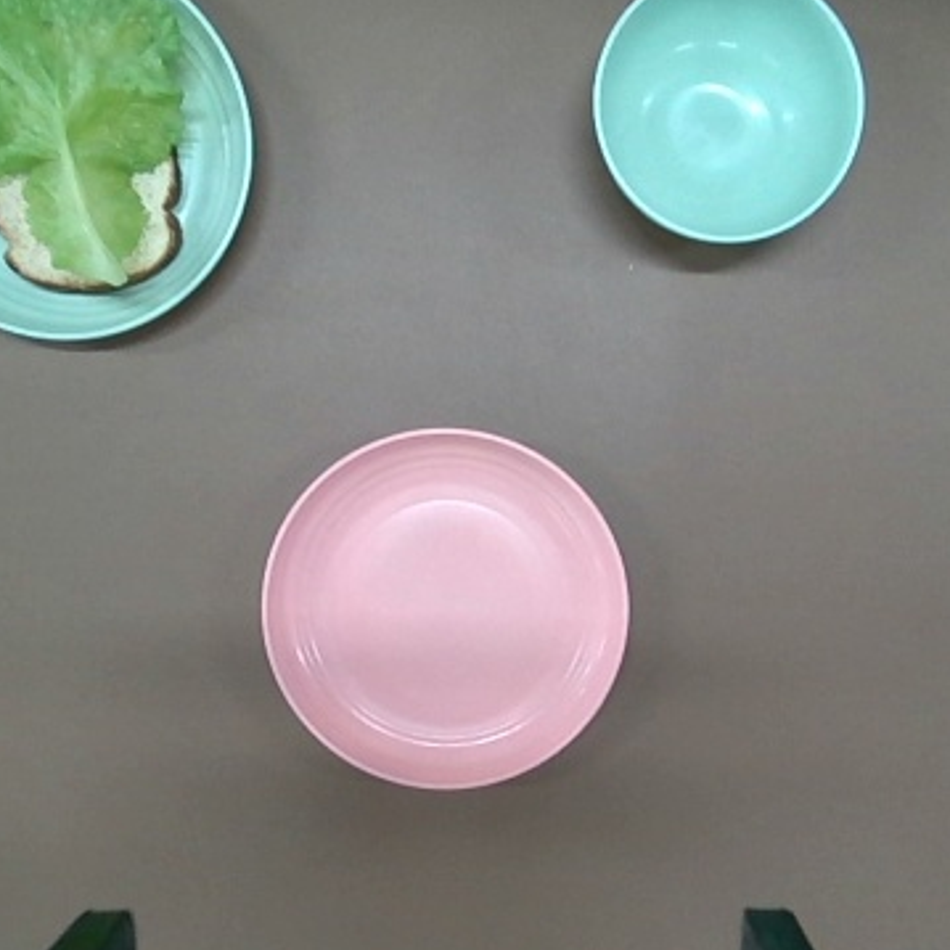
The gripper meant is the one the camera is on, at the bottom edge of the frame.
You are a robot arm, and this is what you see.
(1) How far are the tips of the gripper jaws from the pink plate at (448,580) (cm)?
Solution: 41.5 cm.
